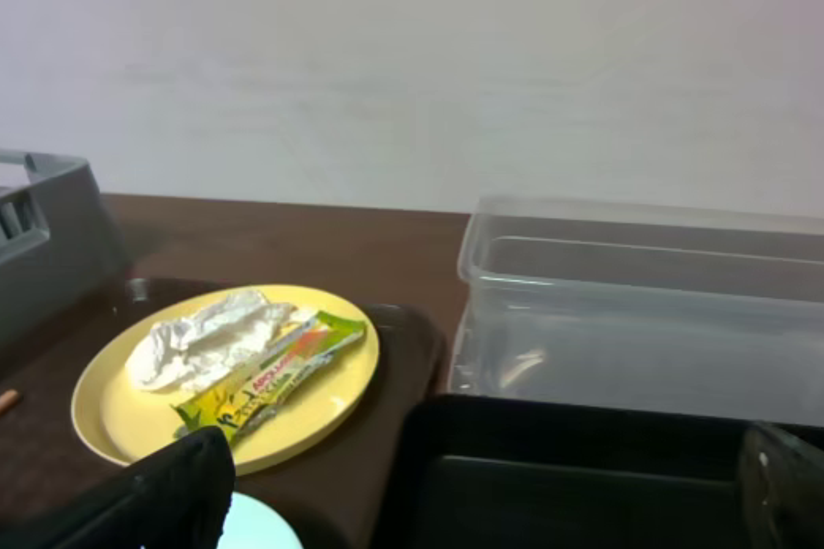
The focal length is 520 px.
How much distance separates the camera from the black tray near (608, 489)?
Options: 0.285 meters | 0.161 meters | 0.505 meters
0.285 meters
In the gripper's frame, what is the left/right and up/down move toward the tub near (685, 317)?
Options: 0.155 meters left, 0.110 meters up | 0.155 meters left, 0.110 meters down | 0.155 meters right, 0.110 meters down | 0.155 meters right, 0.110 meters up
0.155 meters right, 0.110 meters down
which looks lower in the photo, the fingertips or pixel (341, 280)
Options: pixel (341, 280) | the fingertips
the fingertips
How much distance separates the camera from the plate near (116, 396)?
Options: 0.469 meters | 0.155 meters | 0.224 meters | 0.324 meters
0.324 meters
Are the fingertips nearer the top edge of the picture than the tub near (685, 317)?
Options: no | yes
no
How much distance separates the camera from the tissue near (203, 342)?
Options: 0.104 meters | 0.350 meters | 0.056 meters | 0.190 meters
0.350 meters
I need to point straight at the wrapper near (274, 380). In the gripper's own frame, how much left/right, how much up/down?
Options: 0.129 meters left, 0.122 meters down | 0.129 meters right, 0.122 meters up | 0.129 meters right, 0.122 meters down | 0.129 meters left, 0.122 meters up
0.129 meters left, 0.122 meters down
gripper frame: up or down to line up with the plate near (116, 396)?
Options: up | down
down
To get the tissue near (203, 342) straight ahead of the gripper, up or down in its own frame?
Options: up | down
down
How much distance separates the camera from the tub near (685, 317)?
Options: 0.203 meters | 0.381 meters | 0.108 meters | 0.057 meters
0.381 meters
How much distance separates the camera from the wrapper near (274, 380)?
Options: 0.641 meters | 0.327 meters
0.327 meters
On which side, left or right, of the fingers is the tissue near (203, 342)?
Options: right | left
left
